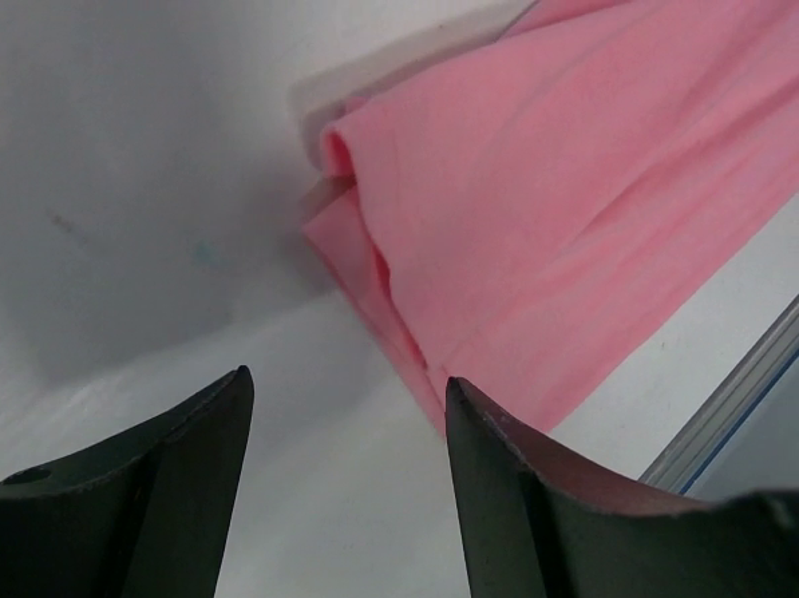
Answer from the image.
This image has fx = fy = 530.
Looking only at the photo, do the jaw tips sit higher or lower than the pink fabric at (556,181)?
lower

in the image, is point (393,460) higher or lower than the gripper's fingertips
lower

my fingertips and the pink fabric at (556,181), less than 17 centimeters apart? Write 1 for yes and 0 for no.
1

